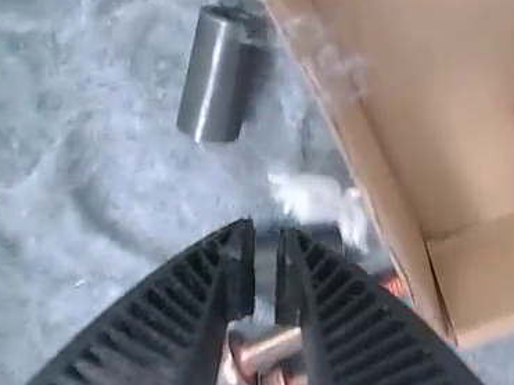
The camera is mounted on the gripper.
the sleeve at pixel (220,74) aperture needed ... 1.9 cm
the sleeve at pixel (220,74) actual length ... 3.7 cm
